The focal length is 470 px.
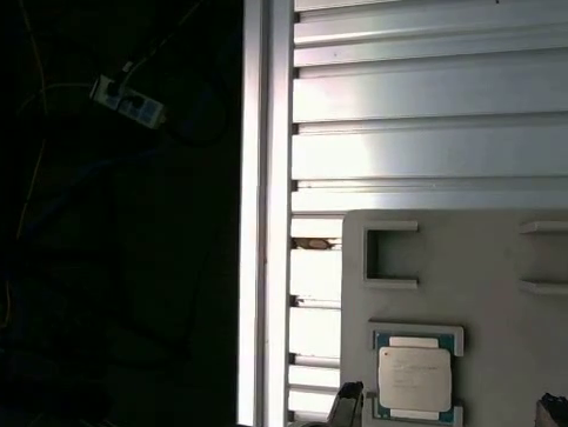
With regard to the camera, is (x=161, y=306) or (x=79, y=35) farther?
(x=79, y=35)

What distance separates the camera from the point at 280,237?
1.047 ft

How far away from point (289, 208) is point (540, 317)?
16.8 centimetres

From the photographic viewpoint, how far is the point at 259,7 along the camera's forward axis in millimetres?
331

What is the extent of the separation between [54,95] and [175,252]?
0.600 meters

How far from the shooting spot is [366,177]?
1.016 feet

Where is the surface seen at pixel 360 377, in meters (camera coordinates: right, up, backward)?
(0.049, -0.104, -0.292)

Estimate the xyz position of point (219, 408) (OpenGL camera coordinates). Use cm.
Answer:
(-16.4, -49.4, -115.7)

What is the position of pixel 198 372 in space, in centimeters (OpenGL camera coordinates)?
(-22.0, -40.8, -117.9)

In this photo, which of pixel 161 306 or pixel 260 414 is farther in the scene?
pixel 161 306

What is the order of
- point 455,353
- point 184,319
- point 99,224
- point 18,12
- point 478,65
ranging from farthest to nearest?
point 18,12 → point 99,224 → point 184,319 → point 478,65 → point 455,353

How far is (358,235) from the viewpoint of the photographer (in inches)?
11.83

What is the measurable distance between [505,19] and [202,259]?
3.273 ft

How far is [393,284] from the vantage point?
27.3 cm

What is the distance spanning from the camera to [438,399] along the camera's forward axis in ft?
0.896

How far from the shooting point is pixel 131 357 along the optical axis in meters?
1.231

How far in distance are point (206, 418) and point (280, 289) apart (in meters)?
0.990

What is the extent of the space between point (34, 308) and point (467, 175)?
1.357 m

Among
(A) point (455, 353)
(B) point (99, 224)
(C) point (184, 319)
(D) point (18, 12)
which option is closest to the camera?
(A) point (455, 353)

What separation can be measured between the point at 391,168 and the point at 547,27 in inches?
4.98

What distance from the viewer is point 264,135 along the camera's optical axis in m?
0.327

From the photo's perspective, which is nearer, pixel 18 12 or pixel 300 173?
pixel 300 173

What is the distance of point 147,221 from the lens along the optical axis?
124.7cm
